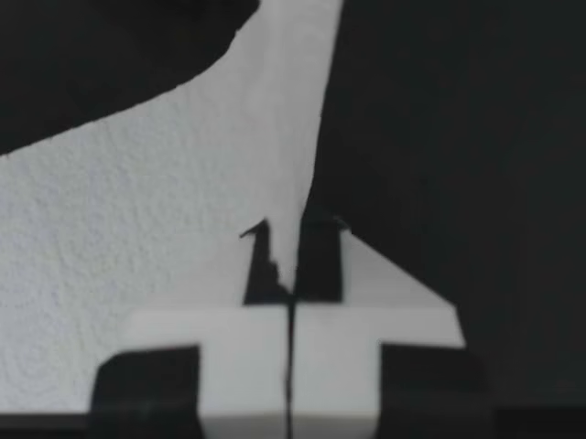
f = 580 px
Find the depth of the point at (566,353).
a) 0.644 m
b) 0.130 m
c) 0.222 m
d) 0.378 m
c
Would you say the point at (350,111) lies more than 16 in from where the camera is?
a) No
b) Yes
a
